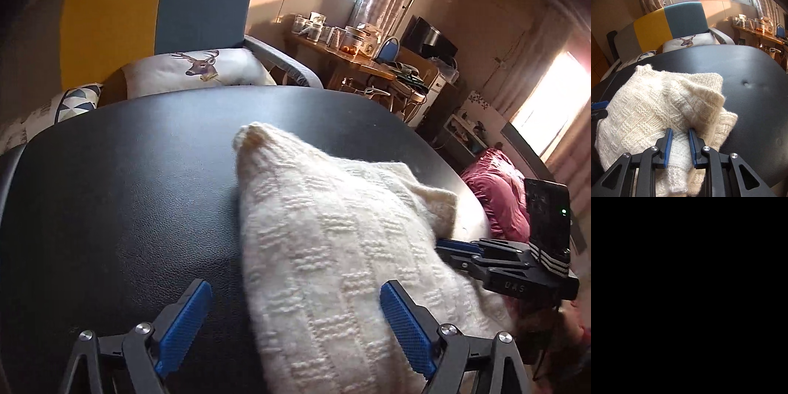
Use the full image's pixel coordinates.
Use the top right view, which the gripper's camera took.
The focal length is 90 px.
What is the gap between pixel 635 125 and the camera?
4.66 inches

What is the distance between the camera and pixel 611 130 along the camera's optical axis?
110mm

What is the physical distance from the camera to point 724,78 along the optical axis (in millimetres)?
244

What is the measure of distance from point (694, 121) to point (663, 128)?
0.144 feet

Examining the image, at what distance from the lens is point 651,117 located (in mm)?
127

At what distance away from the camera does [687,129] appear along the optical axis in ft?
0.38

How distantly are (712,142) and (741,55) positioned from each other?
36.3cm

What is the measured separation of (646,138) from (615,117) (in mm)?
75

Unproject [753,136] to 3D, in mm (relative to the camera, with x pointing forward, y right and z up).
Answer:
(136, 125, -68)

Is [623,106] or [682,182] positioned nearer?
[682,182]

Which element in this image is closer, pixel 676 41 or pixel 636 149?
pixel 636 149

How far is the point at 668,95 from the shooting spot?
143 millimetres

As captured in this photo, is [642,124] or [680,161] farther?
[642,124]

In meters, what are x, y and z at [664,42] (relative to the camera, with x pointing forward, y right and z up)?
(0.830, -0.241, 0.599)

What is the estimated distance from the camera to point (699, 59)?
32.9 cm

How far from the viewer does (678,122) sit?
4.76 inches

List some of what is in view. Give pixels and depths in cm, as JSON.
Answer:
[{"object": "sweater", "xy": [646, 109], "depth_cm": 13.4}]

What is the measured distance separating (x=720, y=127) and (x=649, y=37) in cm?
106.6
